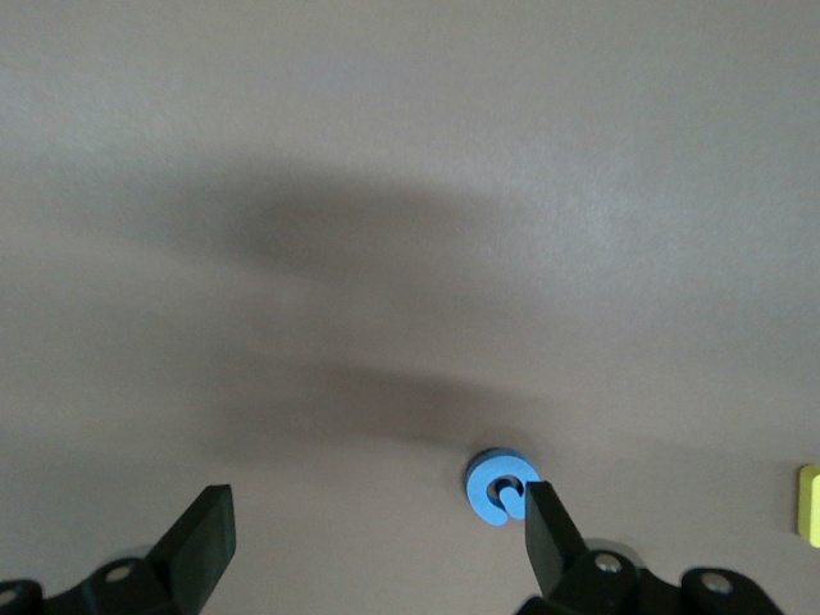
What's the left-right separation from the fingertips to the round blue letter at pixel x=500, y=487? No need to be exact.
Best guess: 49 mm right.
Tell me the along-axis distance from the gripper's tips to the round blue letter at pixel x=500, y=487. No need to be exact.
Approx. 47 mm.
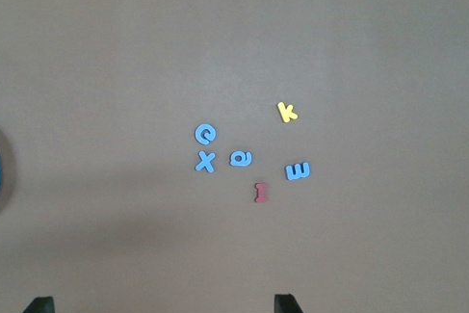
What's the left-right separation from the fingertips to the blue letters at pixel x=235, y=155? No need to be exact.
Best guess: 88 mm right.
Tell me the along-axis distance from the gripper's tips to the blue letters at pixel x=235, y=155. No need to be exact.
Approx. 439 mm.
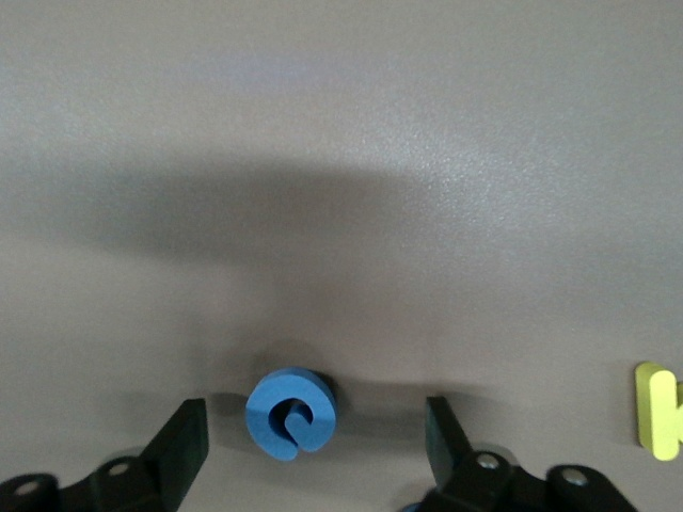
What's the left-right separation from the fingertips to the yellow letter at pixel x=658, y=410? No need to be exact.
Best guess: 119 mm right.
